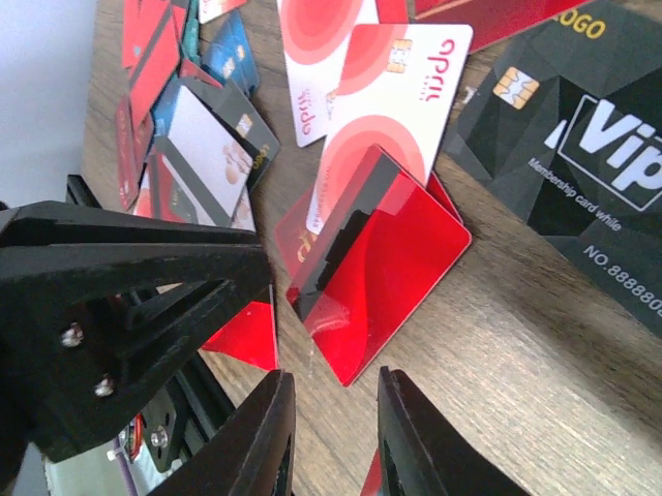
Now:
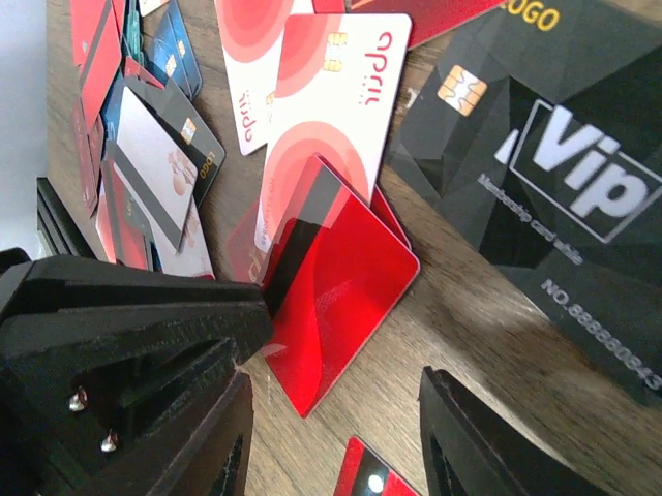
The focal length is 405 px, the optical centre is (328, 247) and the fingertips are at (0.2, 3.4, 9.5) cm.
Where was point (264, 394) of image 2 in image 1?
[306, 368]
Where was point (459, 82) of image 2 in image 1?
[514, 81]
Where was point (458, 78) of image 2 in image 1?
[513, 77]
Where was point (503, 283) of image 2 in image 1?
[548, 251]
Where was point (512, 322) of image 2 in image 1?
[555, 284]
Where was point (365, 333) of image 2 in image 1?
[413, 303]
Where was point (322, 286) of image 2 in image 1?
[373, 262]
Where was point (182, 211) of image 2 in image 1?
[233, 199]
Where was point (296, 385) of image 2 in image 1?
[340, 357]
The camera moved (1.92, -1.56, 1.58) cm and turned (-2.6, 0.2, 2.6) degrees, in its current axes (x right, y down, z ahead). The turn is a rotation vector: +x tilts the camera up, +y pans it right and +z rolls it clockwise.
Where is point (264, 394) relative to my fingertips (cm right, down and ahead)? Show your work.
Same point in image 1: (306, 368)
Lens distortion: small
Without the rotation = (306, 368) rotated by (2.6, -0.2, -2.6) degrees = (310, 349)
Disparity in x = 310 − 264 = 46 px
Pixels from centre = 310 − 328 = -18 px
Depth = (focal length × move right − pixels from centre × move ahead) ÷ disparity = (405 × 1.92 − (-18) × 1.58) ÷ 46 = (777.6 − (-28.44)) ÷ 46 = 806.04 ÷ 46 = 17.5 cm
Right of the camera = (x − centre x) × depth ÷ focal length = (264 − 328) × 17.5 ÷ 405 = -2.8 cm
Down from the camera = (y − centre y) × depth ÷ focal length = (394 − 247) × 17.5 ÷ 405 = 6.4 cm
From the fingertips = (right, down, depth) − fingertips = (-2.8, 6.4, 17.5) − (0.2, 3.4, 9.5) = (-3.0, 3.0, 8.0) cm
Is that point where the fingertips would close? no
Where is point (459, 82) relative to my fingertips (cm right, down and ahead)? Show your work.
Same point in image 1: (514, 81)
Lens distortion: small
Without the rotation = (514, 81) rotated by (2.6, -0.2, -2.6) degrees = (508, 51)
Disparity in x = 508 − 459 = 49 px
Pixels from centre = 508 − 328 = 180 px
Depth = (focal length × move right − pixels from centre × move ahead) ÷ disparity = (405 × 1.92 − 180 × 1.58) ÷ 49 = (777.6 − 284.4) ÷ 49 = 493.2 ÷ 49 = 10.1 cm
Right of the camera = (x − centre x) × depth ÷ focal length = (459 − 328) × 10.1 ÷ 405 = 3.3 cm
Down from the camera = (y − centre y) × depth ÷ focal length = (82 − 247) × 10.1 ÷ 405 = -4.1 cm
From the fingertips = (right, down, depth) − fingertips = (3.3, -4.1, 10.1) − (0.2, 3.4, 9.5) = (3.1, -7.5, 0.6) cm
Is that point where the fingertips would close? no
